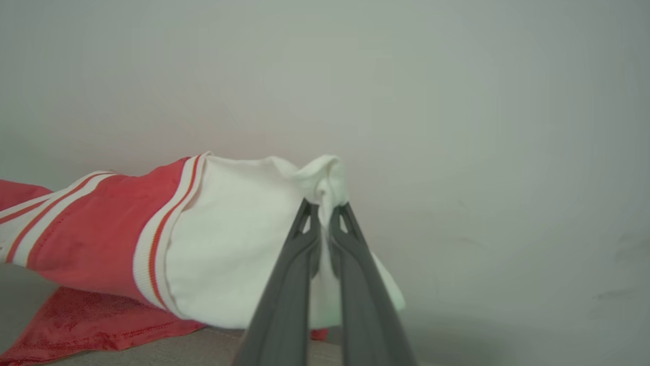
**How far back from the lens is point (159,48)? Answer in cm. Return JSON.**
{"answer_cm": 22.3}

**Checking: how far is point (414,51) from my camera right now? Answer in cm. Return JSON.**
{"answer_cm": 20.5}

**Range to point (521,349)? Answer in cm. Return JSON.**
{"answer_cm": 39.8}

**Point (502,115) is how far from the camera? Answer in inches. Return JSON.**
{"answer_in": 8.8}

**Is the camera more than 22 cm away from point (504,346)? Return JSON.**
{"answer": true}

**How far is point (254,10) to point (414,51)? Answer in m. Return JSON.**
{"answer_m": 0.129}

